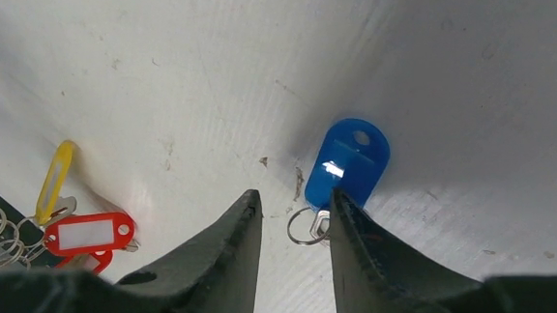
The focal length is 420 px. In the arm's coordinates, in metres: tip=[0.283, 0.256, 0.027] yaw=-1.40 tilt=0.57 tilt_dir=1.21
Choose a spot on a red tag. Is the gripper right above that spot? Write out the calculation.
Red tag: pixel (102, 231)
Going straight down, the gripper lands at: (300, 190)
Offset right in the image ≈ -0.130 m
Offset up in the image ≈ -0.080 m
Image right, in the arm's axes = (cos(yaw), sin(yaw)) = (cos(-1.40), sin(-1.40)) = (0.170, -0.985)
Image up, in the arm's axes = (-sin(yaw), cos(yaw)) = (0.985, 0.170)
Move = offset right × image right + offset up × image up = -0.130 × (0.170, -0.985) + (-0.080) × (0.985, 0.170) = (-0.101, 0.114) m
Goal = tip + move = (0.283, 0.256) + (-0.101, 0.114) = (0.182, 0.370) m
Length of the move = √((-0.101)² + 0.114²) = 0.152 m
Lined up (within 0.02 m)? 0.152 ≥ 0.02, so no
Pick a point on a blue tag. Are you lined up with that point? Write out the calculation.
Blue tag: pixel (353, 156)
Going straight down, the gripper lands at: (300, 190)
Offset right in the image ≈ 0.019 m
Offset up in the image ≈ 0.021 m
Image right, in the arm's axes = (cos(yaw), sin(yaw)) = (cos(-1.40), sin(-1.40)) = (0.170, -0.985)
Image up, in the arm's axes = (-sin(yaw), cos(yaw)) = (0.985, 0.170)
Move = offset right × image right + offset up × image up = 0.019 × (0.170, -0.985) + 0.021 × (0.985, 0.170) = (0.024, -0.015) m
Goal = tip + move = (0.283, 0.256) + (0.024, -0.015) = (0.307, 0.241) m
Length of the move = √(0.024² + (-0.015)²) = 0.028 m
Lined up (within 0.02 m)? 0.028 ≥ 0.02, so no
